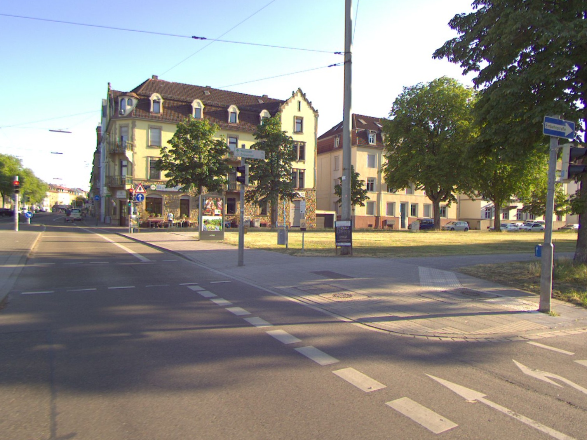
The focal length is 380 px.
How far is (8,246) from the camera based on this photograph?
45.5ft

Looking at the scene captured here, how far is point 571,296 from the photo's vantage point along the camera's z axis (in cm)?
858

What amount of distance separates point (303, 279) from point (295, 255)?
4274mm

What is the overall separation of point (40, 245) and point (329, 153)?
48.0 metres

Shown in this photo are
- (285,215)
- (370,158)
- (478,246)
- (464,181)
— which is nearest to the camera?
(478,246)

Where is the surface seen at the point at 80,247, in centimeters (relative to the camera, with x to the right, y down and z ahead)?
(-876, 110, 1551)

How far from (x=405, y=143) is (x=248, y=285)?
35.4 m

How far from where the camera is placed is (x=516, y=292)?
27.6 feet

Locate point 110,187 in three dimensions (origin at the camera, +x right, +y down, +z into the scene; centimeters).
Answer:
(-1993, -341, 4120)

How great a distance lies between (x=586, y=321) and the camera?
6521 millimetres

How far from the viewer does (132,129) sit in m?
40.8

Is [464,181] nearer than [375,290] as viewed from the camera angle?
No

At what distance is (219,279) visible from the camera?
927cm

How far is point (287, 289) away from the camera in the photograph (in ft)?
27.1

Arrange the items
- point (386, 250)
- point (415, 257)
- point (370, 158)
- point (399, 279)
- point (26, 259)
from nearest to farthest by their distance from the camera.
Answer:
point (399, 279) → point (26, 259) → point (415, 257) → point (386, 250) → point (370, 158)

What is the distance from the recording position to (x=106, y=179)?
156 feet

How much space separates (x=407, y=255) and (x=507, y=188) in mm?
35912

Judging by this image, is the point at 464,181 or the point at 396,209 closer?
the point at 464,181

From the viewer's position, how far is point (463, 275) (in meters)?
10.2

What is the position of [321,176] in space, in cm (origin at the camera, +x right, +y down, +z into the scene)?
(443, -665, 6170)

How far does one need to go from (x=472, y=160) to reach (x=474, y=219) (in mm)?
58364

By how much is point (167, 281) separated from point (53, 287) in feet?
7.37

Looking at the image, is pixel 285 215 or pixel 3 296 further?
pixel 285 215
